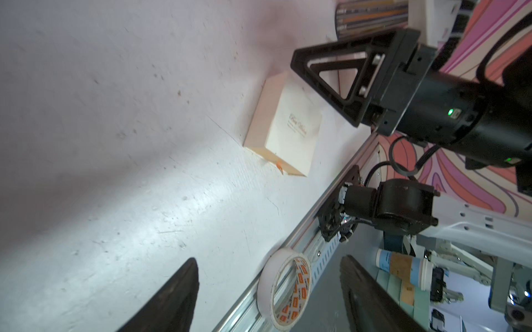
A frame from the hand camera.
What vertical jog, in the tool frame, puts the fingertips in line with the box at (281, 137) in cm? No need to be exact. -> Jog 2 cm up.
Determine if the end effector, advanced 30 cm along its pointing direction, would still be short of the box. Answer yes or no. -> No.
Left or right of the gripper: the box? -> Right, that's it.
